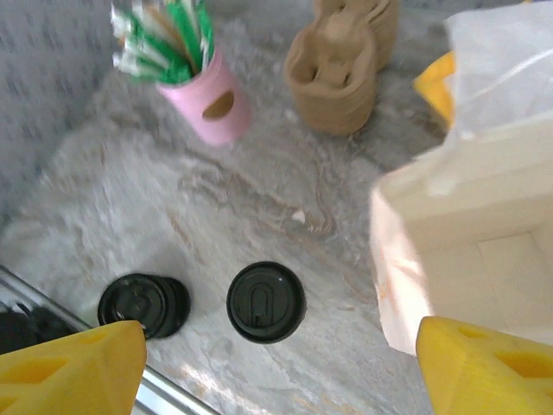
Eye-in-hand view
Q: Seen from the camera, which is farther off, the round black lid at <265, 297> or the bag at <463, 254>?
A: Probably the bag.
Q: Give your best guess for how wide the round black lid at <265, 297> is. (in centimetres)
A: Something like 8.5 centimetres.
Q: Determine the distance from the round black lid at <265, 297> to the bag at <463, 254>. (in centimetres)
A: ~27.1 centimetres
